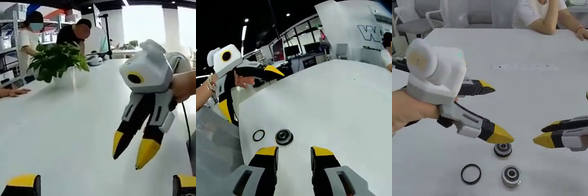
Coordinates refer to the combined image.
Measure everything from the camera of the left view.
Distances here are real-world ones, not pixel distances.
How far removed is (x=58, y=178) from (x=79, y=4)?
18.691 feet

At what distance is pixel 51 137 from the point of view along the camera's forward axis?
0.393m

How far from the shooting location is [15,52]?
254.6 centimetres

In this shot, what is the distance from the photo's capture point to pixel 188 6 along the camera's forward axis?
3828mm

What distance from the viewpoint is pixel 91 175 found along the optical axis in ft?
0.830

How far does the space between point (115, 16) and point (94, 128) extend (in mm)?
5835

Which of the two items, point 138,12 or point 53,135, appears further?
point 138,12

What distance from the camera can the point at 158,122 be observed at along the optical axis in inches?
7.33

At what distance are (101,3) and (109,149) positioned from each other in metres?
6.128

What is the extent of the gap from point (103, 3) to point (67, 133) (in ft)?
19.886

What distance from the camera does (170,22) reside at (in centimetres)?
445.9

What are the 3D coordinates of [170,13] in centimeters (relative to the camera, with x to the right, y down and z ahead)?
(275.6, -354.4, 433.1)

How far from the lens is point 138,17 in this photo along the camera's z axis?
4.798 meters

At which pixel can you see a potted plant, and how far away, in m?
[56,60], 0.756 m

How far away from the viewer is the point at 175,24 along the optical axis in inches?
173.09

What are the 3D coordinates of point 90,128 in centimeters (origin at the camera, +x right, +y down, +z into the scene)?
(-2.4, 9.2, 41.6)

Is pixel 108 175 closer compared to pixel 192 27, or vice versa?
pixel 108 175
